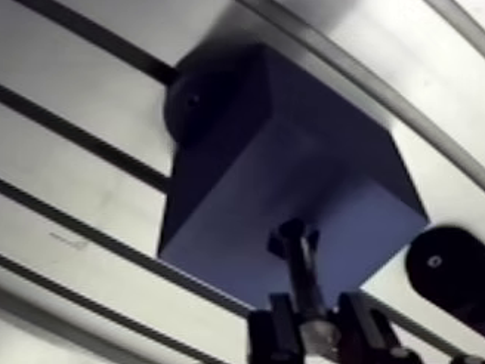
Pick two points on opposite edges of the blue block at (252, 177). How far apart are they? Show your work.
Actual span ≈ 10.9 cm
Opposite edges: (166, 119), (381, 266)
Apparent span = √((381 - 166)² + (266 - 119)²) = 260 px
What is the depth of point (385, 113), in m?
0.246
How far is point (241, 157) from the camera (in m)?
0.185
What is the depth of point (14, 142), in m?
0.263
